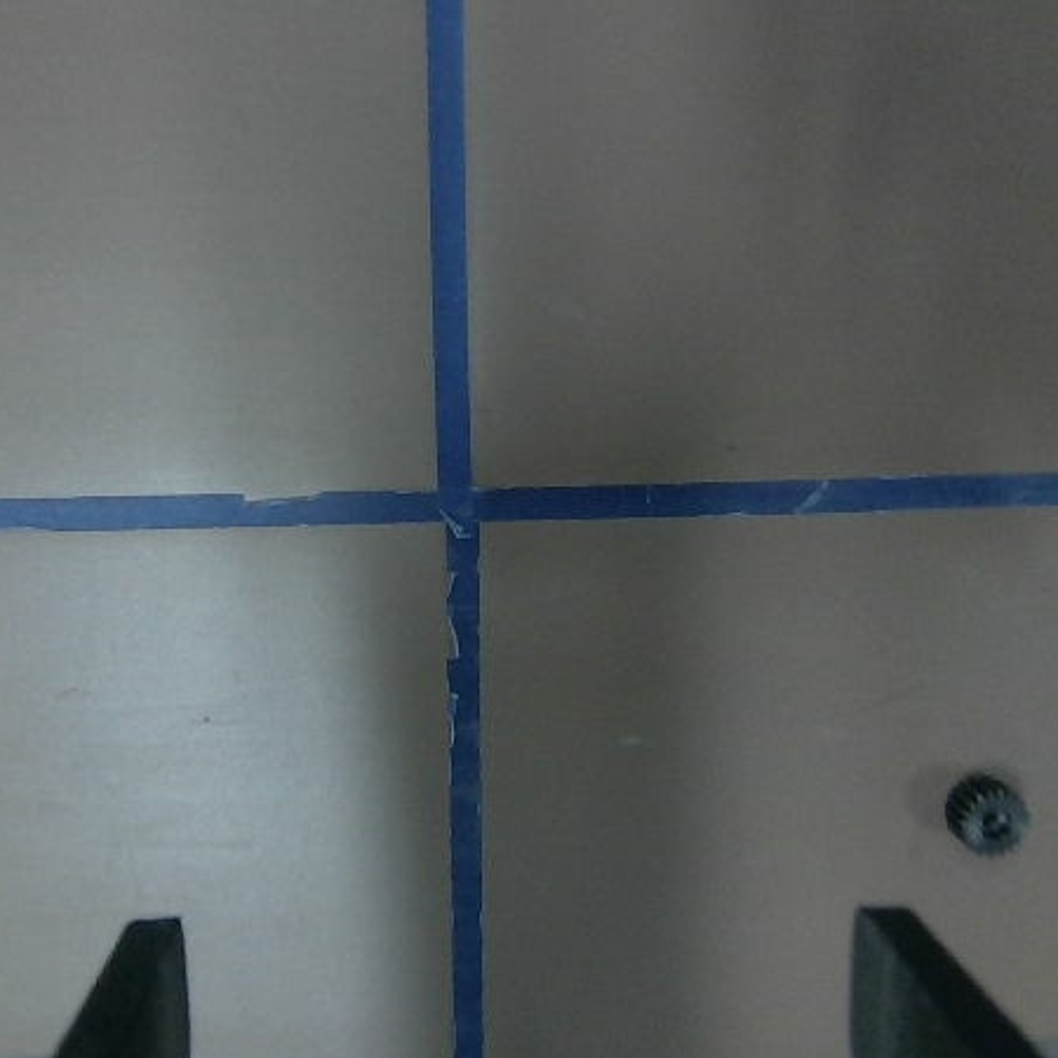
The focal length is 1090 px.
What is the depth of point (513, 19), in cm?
29.7
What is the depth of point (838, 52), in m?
0.298
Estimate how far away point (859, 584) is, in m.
0.328
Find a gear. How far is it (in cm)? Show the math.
Position in the image: (988, 817)
Opposite edges: (953, 793), (1021, 839)
Apparent size = √((1021 − 953)² + (839 − 793)²) = 82 px
True size ≈ 2.4 cm
Depth = focal length × true size / apparent size = 1090 × 2.4 / 82 = 31.9 cm
